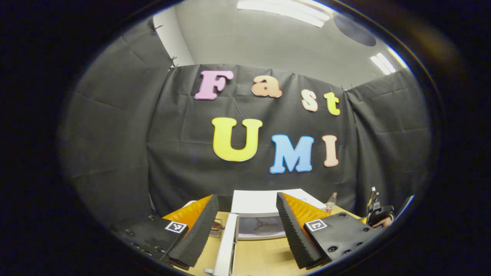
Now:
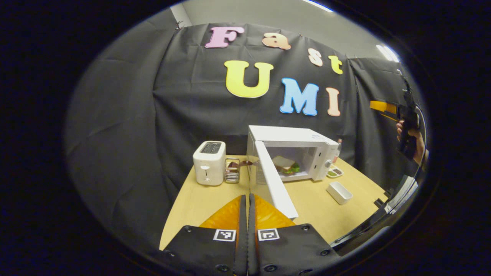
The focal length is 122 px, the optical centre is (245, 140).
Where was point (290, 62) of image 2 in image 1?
[282, 112]
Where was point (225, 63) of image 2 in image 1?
[213, 120]
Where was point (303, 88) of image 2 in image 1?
[295, 144]
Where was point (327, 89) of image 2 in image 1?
[323, 137]
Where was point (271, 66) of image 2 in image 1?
[260, 123]
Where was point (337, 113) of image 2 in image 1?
[335, 162]
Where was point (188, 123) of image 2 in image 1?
[178, 180]
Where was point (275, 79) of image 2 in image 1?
[265, 136]
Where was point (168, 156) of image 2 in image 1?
[160, 205]
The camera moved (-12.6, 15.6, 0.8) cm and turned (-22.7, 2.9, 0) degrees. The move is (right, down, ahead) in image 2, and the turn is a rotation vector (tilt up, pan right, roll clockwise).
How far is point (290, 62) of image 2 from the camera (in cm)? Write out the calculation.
In image 1: (282, 112)
Lens distortion: too large to triangulate
Estimated depth: about 76.7 cm
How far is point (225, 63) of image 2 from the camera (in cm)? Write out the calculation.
In image 1: (213, 120)
Lens distortion: too large to triangulate
Estimated depth: about 70.5 cm
